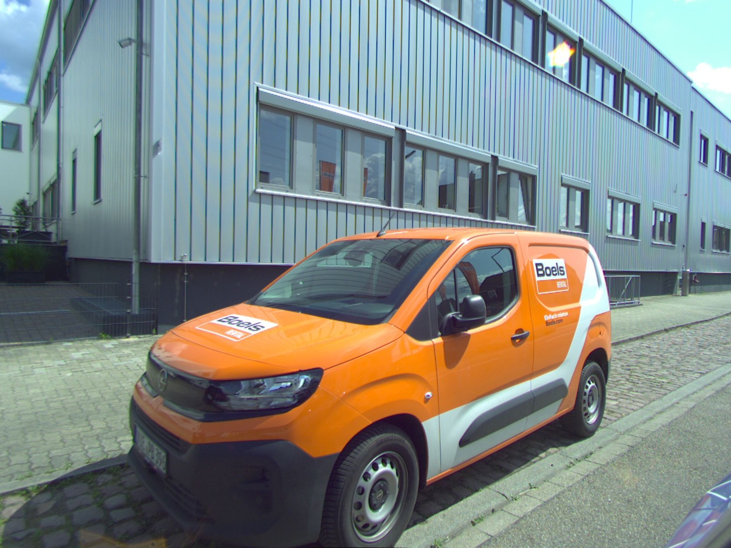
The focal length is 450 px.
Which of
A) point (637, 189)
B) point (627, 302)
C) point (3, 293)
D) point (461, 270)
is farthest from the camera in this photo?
point (637, 189)

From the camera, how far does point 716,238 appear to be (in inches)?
1119

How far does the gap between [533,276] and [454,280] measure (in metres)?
0.91

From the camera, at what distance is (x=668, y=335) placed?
10625mm

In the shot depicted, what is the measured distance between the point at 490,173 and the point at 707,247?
72.8 feet

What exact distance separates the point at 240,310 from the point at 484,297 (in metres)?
1.59

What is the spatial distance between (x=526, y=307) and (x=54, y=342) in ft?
21.2

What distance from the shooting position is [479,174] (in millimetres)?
13070

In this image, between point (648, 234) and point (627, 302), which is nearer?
point (627, 302)

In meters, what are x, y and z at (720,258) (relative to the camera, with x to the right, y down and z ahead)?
(22.33, -0.97, 28.92)

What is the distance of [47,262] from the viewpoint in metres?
14.2

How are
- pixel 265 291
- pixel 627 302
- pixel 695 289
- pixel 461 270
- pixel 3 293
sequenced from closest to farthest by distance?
pixel 461 270, pixel 265 291, pixel 3 293, pixel 627 302, pixel 695 289

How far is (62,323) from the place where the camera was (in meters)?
8.03

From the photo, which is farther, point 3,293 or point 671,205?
point 671,205

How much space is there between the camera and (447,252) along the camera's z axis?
294 cm

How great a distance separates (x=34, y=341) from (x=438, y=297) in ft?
21.1

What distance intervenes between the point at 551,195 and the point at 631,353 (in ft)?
25.1

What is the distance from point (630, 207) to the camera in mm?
19419

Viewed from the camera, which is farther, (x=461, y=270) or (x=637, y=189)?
(x=637, y=189)

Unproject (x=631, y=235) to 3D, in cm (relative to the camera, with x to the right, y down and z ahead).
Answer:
(1126, -159, 1939)

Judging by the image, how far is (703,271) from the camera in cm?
2724

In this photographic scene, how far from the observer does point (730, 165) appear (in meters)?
30.3

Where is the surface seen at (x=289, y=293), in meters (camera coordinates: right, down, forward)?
(-0.62, 0.15, 3.69)
